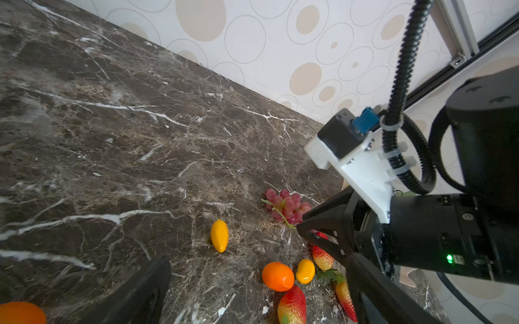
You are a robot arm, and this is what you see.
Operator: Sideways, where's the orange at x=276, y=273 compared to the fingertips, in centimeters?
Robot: Maybe 2.7 cm to the right.
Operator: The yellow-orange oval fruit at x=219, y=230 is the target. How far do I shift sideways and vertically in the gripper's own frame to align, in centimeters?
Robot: Shift 4.9 cm to the left and 9.7 cm down.
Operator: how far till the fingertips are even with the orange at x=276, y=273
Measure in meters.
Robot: 0.093 m in the pointing direction.
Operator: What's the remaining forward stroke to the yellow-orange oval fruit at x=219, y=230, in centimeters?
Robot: Approximately 11.8 cm.
